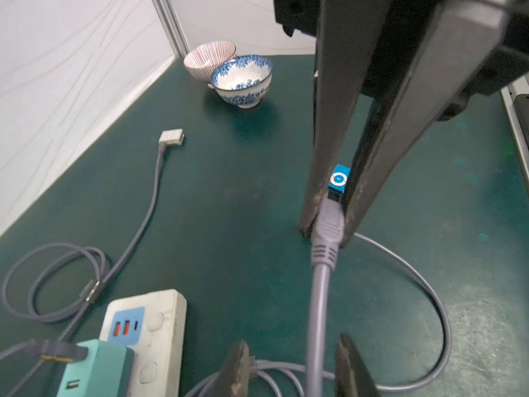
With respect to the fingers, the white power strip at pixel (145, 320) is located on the left.
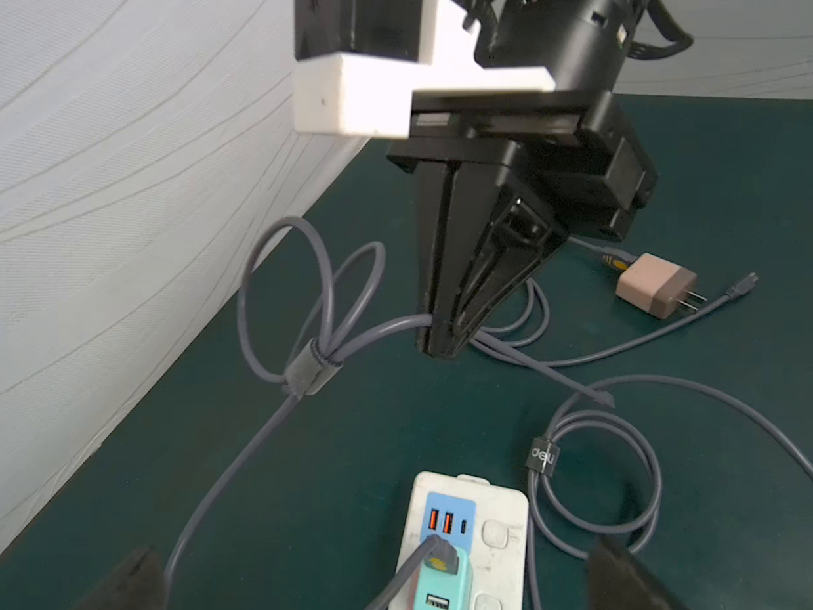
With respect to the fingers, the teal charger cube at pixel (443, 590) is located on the right.
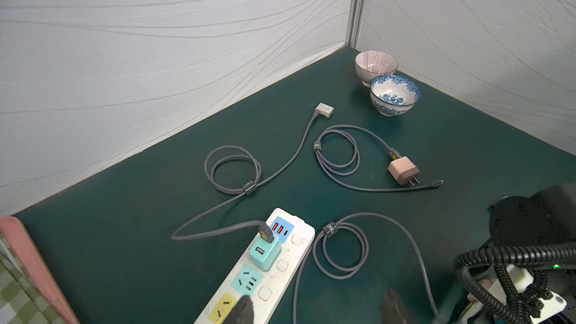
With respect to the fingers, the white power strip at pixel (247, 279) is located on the left.
